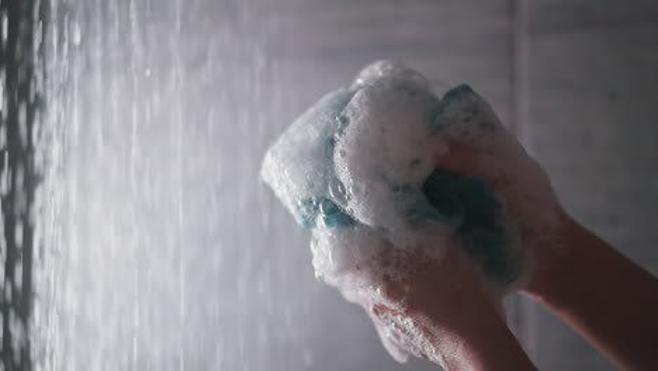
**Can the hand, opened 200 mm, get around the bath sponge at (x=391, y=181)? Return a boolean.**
True

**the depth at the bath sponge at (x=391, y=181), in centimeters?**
51.8 cm.

